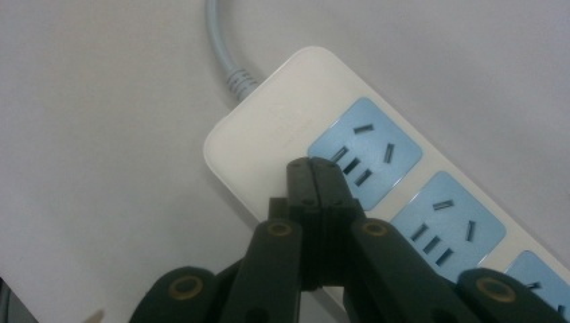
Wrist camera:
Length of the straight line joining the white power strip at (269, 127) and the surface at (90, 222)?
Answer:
It comes to 0.101 m.
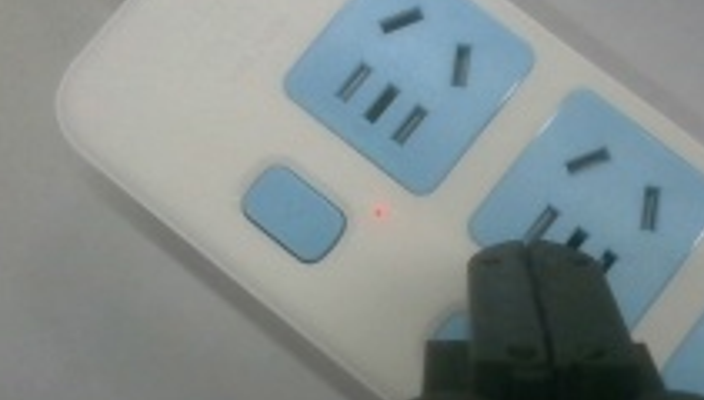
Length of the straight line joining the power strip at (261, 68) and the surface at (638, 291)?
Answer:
It comes to 0.077 m.
